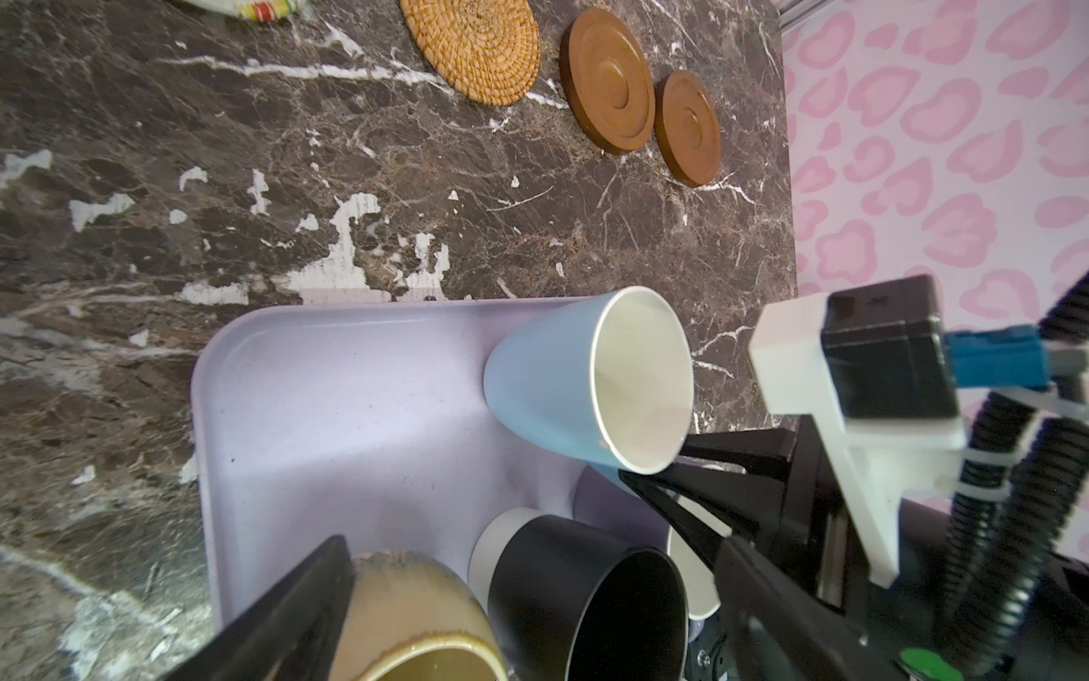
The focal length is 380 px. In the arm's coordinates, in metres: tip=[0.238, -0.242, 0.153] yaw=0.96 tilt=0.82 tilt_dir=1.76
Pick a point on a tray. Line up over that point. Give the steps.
Tray: at (349, 436)
Spot straight below the gripper: (369, 460)
Error right in the picture: about -0.011 m
Error up in the picture: about 0.013 m
Picture right, in the arm's axes = (cos(yaw), sin(yaw)) = (cos(0.96), sin(0.96)) = (0.574, 0.819)
Picture up, in the arm's axes = (-sin(yaw), cos(yaw)) = (-0.819, 0.574)
Move = error right * picture right + error up * picture up = -0.011 * (0.574, 0.819) + 0.013 * (-0.819, 0.574) = (-0.017, -0.002) m
New position = tip + move = (0.238, -0.242) + (-0.017, -0.002) = (0.221, -0.244) m
Distance to move = sqrt((-0.017)^2 + (-0.002)^2) = 0.017 m
Lined up already (within 0.02 m)? 0.017 < 0.02, so yes
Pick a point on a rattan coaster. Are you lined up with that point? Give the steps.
Rattan coaster: at (478, 38)
Spot straight below the gripper: (369, 460)
Error right in the picture: about 0.060 m
Error up in the picture: about 0.256 m
Picture right, in the arm's axes = (cos(yaw), sin(yaw)) = (cos(0.96), sin(0.96)) = (0.574, 0.819)
Picture up, in the arm's axes = (-sin(yaw), cos(yaw)) = (-0.819, 0.574)
Move = error right * picture right + error up * picture up = 0.060 * (0.574, 0.819) + 0.256 * (-0.819, 0.574) = (-0.175, 0.196) m
New position = tip + move = (0.238, -0.242) + (-0.175, 0.196) = (0.063, -0.046) m
Distance to move = sqrt((-0.175)^2 + 0.196^2) = 0.263 m
Lined up (within 0.02 m)? 0.263 >= 0.02, so no
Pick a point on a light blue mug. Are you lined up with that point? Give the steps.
Light blue mug: at (587, 377)
Spot straight below the gripper: (369, 460)
Error right in the picture: about 0.058 m
Error up in the picture: about 0.042 m
Picture right, in the arm's axes = (cos(yaw), sin(yaw)) = (cos(0.96), sin(0.96)) = (0.574, 0.819)
Picture up, in the arm's axes = (-sin(yaw), cos(yaw)) = (-0.819, 0.574)
Move = error right * picture right + error up * picture up = 0.058 * (0.574, 0.819) + 0.042 * (-0.819, 0.574) = (-0.001, 0.072) m
New position = tip + move = (0.238, -0.242) + (-0.001, 0.072) = (0.237, -0.170) m
Distance to move = sqrt((-0.001)^2 + 0.072^2) = 0.072 m
Lined up (within 0.02 m)? 0.072 >= 0.02, so no
